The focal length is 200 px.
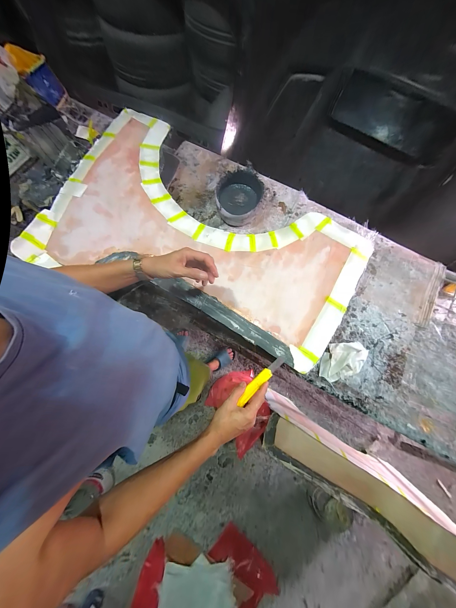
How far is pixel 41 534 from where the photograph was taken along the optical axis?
0.16 meters

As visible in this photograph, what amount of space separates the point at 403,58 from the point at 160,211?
118.4 cm

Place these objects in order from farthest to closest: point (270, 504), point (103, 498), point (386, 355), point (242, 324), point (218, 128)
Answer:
point (218, 128) → point (270, 504) → point (386, 355) → point (242, 324) → point (103, 498)

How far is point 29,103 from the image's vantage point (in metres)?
0.83

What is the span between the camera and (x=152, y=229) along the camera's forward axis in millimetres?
577

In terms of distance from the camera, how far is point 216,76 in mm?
1197

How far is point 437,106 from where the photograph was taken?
884 millimetres

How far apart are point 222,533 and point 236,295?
1563 millimetres

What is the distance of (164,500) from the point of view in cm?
31.6

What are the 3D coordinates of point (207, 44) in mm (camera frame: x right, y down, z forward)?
(-106, -1363, 1062)

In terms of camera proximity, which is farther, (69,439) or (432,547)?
(432,547)

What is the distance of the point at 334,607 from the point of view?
41.60 inches

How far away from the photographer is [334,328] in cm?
53.9

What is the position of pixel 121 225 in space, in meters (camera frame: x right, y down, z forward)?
(-0.304, -0.225, 0.575)

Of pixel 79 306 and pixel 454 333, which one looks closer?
pixel 79 306

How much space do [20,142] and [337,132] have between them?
4.719 ft

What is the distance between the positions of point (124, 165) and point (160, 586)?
198.1cm

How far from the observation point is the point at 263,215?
80.1 centimetres

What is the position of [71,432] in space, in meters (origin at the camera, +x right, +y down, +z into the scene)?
(-0.144, 0.119, 0.184)

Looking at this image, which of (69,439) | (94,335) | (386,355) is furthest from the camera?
(386,355)

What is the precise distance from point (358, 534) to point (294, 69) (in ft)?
8.26

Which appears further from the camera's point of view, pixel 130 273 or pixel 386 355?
pixel 386 355

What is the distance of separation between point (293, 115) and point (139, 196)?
1122 mm
